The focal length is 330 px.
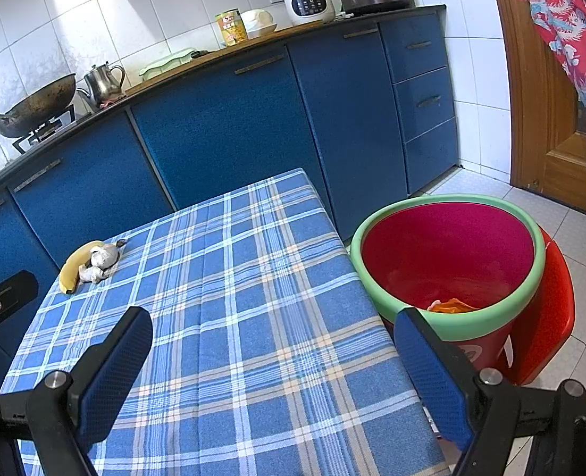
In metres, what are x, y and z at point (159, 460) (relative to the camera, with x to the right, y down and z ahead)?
(-0.113, 0.199, 0.221)

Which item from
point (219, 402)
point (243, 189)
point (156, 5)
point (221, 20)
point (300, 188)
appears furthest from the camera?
point (156, 5)

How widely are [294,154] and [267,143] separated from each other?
100 millimetres

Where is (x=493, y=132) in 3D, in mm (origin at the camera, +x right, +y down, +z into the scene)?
(883, -446, 1178)

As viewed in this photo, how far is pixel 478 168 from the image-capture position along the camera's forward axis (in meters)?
1.352

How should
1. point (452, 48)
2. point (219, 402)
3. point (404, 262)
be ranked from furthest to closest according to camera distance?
point (452, 48)
point (404, 262)
point (219, 402)

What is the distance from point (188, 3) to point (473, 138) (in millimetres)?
1373

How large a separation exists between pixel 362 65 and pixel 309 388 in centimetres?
100.8

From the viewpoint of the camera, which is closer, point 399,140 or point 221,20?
point 221,20

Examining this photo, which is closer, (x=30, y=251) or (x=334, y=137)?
(x=30, y=251)

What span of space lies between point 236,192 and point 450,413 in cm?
57.7

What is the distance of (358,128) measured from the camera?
41.24 inches

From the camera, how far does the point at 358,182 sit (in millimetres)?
1138

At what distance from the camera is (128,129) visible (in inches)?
27.49

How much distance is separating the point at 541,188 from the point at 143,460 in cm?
150.5

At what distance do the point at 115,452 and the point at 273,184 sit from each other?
1.610 feet

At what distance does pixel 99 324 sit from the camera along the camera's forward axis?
0.397m

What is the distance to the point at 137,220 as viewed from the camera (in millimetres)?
803

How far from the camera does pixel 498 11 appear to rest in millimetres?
807

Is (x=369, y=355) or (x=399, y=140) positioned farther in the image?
(x=399, y=140)

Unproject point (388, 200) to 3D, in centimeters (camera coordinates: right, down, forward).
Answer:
(38.4, -14.8, 126.0)

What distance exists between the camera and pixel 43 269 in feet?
2.299

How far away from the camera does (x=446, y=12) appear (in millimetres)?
1000
